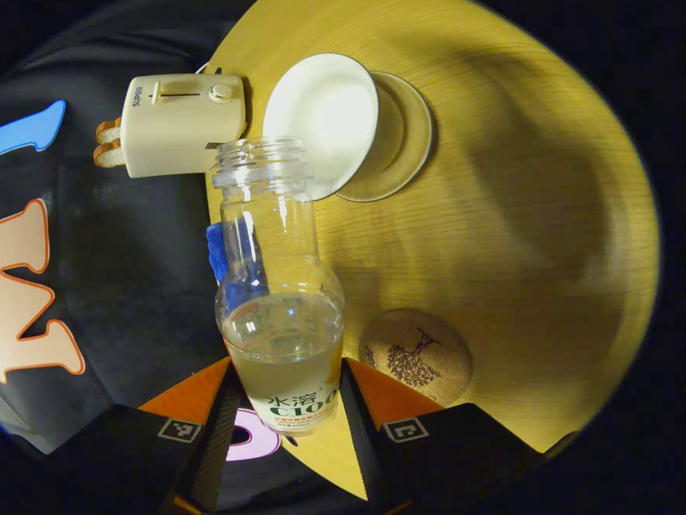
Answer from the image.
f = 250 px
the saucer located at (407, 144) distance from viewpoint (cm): 11.6
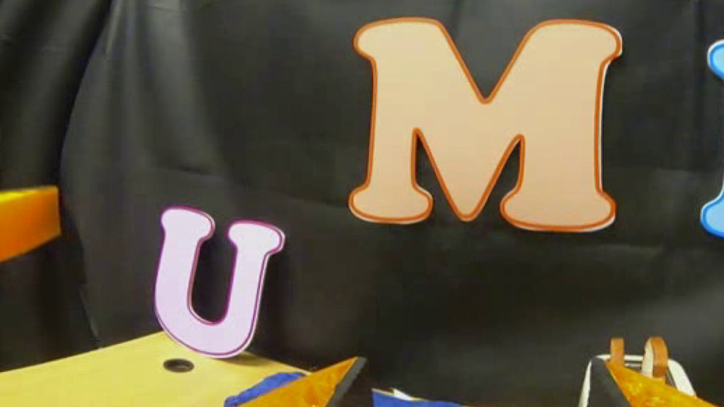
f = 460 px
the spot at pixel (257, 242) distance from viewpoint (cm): 72.7
